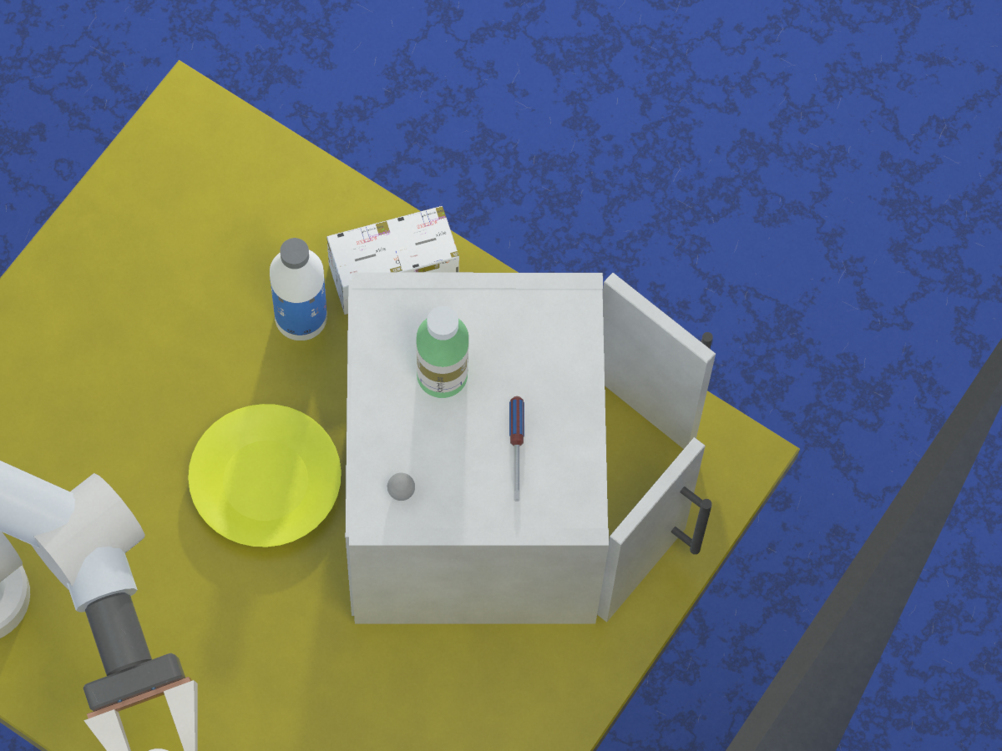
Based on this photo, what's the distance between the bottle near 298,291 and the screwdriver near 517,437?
1 ft
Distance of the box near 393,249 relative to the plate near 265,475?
1 ft
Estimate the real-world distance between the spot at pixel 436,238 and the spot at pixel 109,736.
2 ft
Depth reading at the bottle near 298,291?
10 ft
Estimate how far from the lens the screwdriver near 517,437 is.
10 ft
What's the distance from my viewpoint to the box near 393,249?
11 ft
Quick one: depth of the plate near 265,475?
10 ft
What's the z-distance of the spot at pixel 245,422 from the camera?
11 ft
